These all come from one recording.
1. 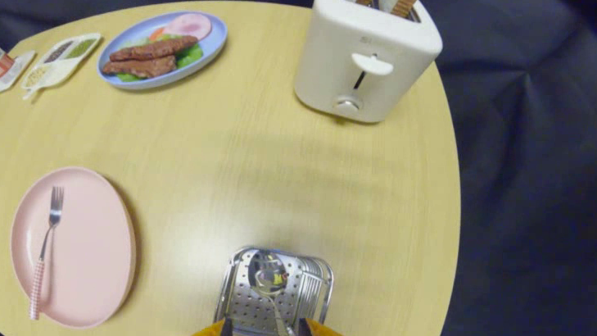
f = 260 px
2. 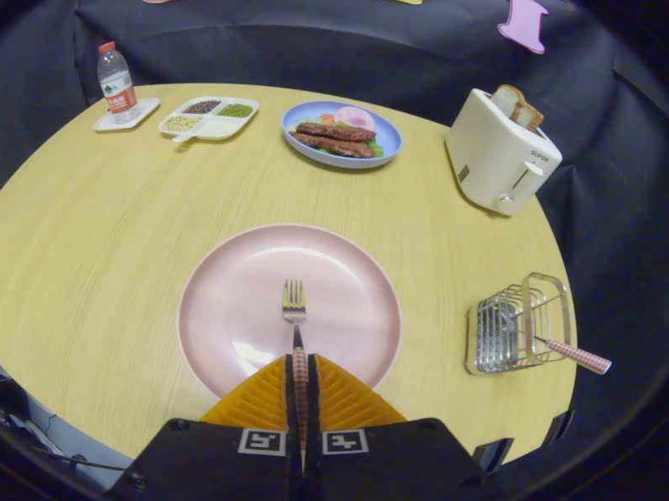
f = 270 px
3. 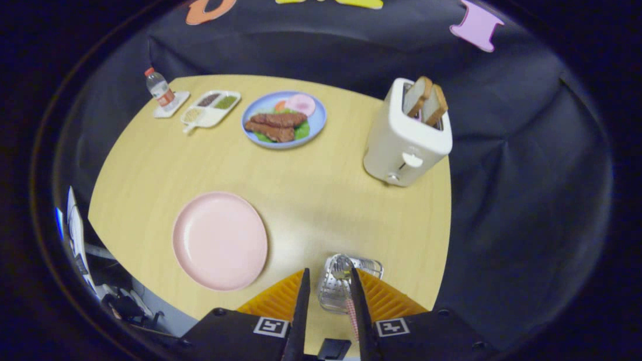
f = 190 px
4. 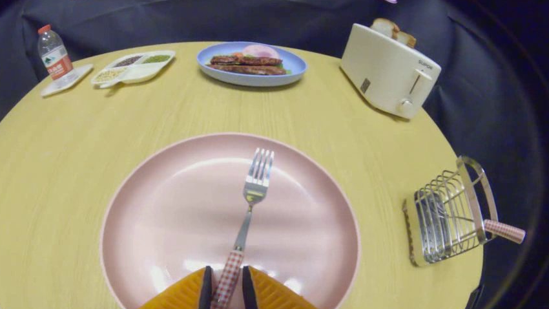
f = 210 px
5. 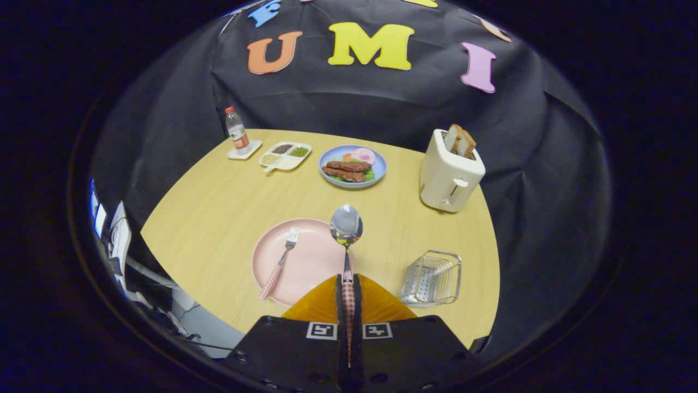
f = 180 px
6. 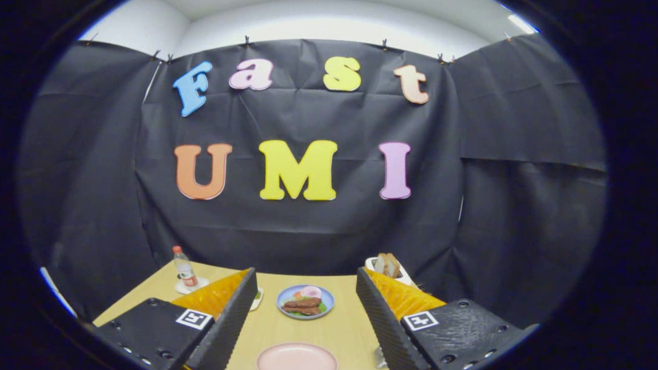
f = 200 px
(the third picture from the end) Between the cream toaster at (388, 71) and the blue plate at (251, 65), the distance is twenty-three centimetres.
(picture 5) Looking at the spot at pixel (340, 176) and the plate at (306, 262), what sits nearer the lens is the plate at (306, 262).
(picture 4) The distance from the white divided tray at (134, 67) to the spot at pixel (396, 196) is forty-nine centimetres.
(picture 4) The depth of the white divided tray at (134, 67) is thirty centimetres.
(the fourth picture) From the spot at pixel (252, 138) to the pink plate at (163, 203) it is eleven centimetres.
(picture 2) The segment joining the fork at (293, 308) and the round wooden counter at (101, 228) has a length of twenty-seven centimetres.
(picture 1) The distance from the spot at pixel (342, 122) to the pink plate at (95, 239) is thirty-four centimetres.
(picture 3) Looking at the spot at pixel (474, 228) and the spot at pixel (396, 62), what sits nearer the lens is the spot at pixel (396, 62).
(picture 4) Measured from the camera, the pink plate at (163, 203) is fifteen centimetres away.
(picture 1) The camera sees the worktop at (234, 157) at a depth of twenty-nine centimetres.
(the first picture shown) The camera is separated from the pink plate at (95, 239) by twenty-two centimetres.
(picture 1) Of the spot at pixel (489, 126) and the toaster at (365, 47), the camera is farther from the spot at pixel (489, 126).
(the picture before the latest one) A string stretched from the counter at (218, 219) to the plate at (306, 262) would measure twenty-nine centimetres.
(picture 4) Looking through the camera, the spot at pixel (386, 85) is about thirty centimetres away.
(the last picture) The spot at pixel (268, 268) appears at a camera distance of eighty-five centimetres.
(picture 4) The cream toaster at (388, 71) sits twenty-eight centimetres from the camera.
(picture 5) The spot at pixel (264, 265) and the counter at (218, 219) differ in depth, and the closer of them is the spot at pixel (264, 265).
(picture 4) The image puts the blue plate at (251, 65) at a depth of thirty-one centimetres.
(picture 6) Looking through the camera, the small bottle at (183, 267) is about forty-nine centimetres away.
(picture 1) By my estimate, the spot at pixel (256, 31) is thirty-eight centimetres from the camera.
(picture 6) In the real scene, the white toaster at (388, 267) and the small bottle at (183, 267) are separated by seventy centimetres, point to point.
